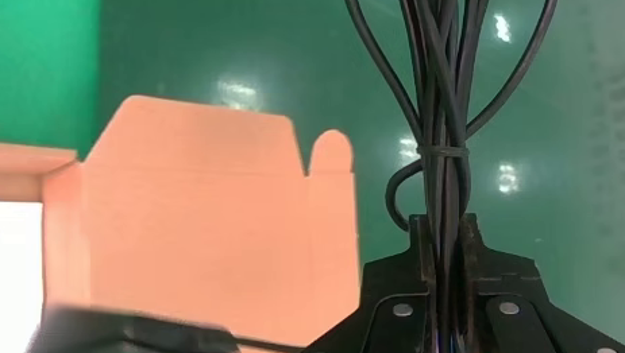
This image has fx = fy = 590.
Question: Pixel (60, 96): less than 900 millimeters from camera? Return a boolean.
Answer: true

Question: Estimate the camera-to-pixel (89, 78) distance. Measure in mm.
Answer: 467 millimeters

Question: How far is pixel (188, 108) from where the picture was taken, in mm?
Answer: 451 millimeters

